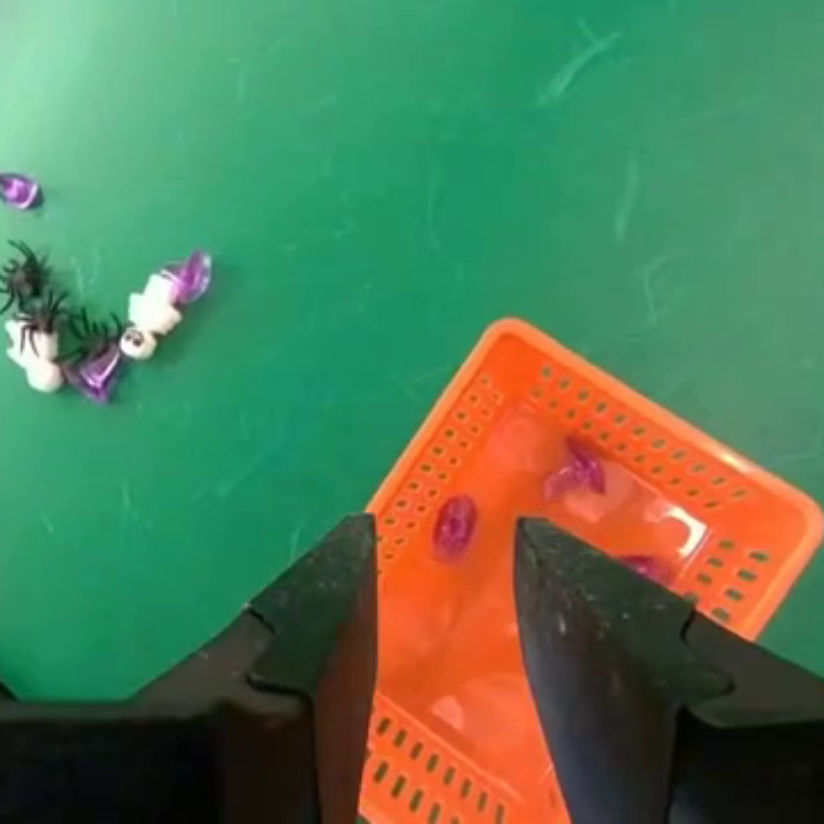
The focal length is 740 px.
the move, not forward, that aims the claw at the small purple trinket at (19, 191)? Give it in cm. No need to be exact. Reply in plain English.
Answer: Move 17 centimetres to the left and 4 centimetres up.
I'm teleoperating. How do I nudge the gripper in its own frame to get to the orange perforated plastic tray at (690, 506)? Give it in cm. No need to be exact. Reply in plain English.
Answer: Measured from the fingertips in the end effector's frame, the orange perforated plastic tray at (690, 506) lies 10 centimetres to the right, 6 centimetres down and 14 centimetres forward.
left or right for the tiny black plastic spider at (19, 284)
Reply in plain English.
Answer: I'd say left.
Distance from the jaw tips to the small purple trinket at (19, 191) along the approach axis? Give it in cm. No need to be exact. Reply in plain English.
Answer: 25 centimetres forward.
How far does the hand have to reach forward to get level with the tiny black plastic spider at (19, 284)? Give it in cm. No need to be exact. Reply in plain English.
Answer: 23 centimetres in the pointing direction.
